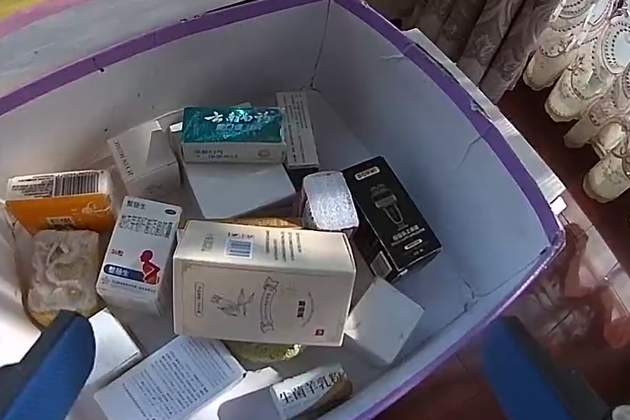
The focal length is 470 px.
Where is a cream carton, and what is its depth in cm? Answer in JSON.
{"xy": [264, 283], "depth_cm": 24.1}
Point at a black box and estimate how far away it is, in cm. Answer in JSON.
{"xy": [394, 215], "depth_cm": 31.6}
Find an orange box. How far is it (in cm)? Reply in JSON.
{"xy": [62, 200], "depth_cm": 28.1}
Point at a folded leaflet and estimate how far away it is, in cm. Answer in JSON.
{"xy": [169, 390], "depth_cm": 24.5}
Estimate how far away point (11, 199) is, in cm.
27.2
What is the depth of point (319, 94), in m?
0.412
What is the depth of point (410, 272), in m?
0.317
